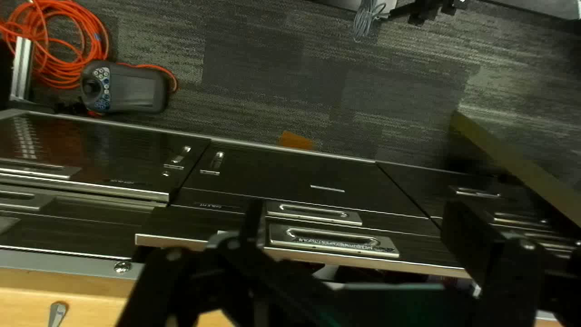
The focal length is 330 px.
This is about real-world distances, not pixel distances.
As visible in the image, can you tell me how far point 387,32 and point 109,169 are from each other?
100.4cm

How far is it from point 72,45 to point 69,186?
0.777 m

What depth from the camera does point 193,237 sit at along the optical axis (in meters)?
0.521

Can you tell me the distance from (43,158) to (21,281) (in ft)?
1.290

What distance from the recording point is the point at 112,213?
0.577 meters

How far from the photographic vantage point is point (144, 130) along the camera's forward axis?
1103mm

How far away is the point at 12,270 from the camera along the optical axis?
0.409m

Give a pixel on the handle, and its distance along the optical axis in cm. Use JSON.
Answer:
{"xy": [333, 240], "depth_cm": 56.1}

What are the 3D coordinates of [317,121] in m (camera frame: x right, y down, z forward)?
(0.100, -0.171, 1.284)

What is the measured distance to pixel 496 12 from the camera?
47.35 inches

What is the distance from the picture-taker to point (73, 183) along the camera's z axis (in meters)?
0.617

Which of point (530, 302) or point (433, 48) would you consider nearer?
point (530, 302)

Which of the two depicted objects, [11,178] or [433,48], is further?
[433,48]

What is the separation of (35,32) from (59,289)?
109.2cm

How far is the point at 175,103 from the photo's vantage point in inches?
49.08

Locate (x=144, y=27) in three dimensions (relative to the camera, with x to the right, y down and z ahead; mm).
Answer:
(-511, -480, 1156)

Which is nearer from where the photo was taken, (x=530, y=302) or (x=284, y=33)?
(x=530, y=302)

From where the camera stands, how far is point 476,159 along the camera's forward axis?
53.59 inches
